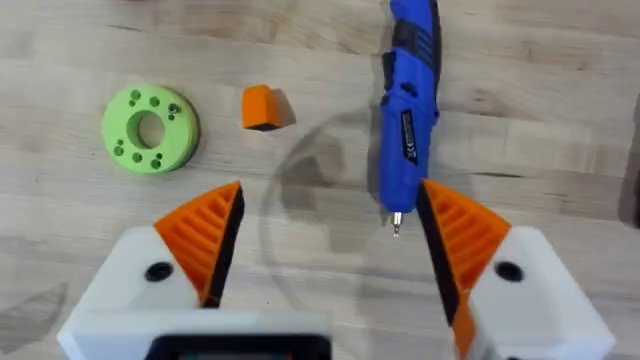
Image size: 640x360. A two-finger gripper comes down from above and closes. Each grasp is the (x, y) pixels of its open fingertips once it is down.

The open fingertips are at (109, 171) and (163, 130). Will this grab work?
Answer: Yes

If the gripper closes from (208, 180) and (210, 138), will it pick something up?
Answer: No

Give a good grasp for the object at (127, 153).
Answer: [[154, 129], [156, 76]]

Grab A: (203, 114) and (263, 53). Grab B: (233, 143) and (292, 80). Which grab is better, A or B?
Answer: B

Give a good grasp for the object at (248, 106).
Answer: [[234, 111], [283, 100]]

